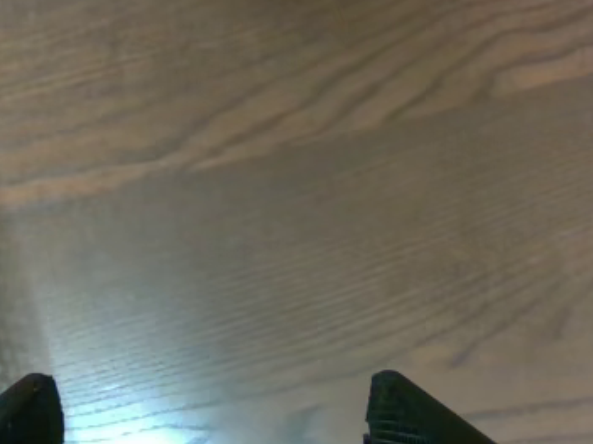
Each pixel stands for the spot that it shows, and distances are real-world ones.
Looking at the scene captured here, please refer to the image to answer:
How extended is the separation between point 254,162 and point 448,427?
1.054 feet

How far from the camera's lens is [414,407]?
3.20 inches

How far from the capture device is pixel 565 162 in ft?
1.402

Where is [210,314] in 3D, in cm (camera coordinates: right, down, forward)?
(-6.1, 6.5, 37.9)

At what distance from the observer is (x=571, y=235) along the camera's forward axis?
428 mm

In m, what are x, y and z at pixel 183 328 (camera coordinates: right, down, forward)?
(-0.079, 0.074, 0.375)

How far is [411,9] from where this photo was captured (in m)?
0.407

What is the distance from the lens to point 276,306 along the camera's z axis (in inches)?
15.27

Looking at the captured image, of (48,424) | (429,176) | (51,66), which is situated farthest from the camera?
(429,176)

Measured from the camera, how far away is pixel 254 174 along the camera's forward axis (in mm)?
385

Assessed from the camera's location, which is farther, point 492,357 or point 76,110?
point 492,357

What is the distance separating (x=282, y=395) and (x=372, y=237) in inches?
5.03

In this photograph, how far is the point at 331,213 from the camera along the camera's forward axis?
1.297 ft

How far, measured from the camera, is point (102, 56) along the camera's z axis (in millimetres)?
365

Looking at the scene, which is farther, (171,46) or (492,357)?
(492,357)

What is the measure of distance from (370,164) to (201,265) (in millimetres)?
139

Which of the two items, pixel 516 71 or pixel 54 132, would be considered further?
pixel 516 71

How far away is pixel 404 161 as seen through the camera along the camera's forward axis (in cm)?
40.5

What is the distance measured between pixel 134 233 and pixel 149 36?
13.9cm

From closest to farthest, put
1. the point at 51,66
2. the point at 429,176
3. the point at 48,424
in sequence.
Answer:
the point at 48,424
the point at 51,66
the point at 429,176

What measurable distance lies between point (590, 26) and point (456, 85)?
10.8 centimetres

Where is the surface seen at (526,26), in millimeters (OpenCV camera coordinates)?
(162, -141, 423)

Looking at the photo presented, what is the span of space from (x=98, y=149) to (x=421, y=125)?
0.228 metres
